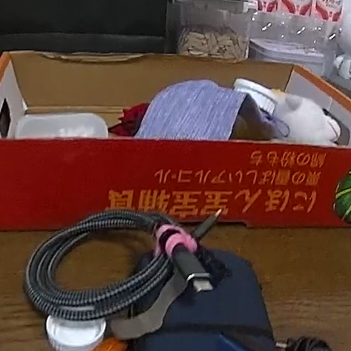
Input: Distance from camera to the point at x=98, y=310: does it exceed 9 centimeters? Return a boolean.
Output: True
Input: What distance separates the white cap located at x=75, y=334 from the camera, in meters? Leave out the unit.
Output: 0.214
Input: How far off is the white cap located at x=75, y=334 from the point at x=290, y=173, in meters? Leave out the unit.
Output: 0.182
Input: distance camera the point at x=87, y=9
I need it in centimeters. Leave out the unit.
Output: 58.2
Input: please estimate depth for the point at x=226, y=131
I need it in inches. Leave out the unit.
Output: 12.7
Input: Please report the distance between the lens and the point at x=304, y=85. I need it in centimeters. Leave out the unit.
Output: 50.2
